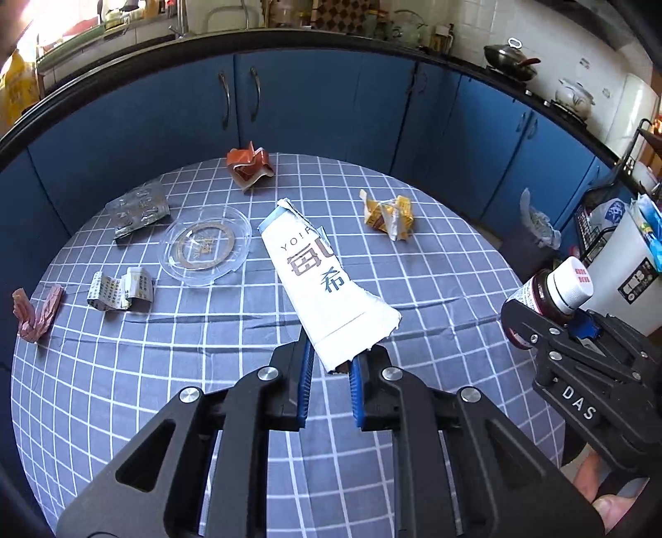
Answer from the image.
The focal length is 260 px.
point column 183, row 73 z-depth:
26.1 cm.
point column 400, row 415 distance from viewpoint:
5.8 cm.
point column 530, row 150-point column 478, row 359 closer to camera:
Point column 478, row 359.
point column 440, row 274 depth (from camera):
21.8 cm.
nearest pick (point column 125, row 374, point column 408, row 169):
Point column 125, row 374.
